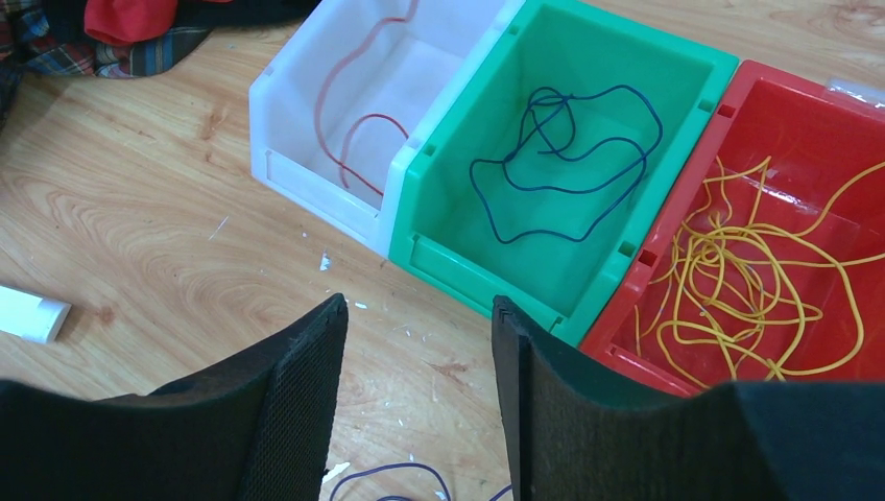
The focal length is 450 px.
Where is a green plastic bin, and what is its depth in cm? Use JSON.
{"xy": [570, 47], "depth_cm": 27.6}
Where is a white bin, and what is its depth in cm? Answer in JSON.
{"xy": [404, 82], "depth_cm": 35.3}
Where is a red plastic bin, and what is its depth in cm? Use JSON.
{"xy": [782, 119], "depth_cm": 23.5}
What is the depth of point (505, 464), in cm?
25.9
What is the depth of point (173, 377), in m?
0.309
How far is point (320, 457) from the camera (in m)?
0.117
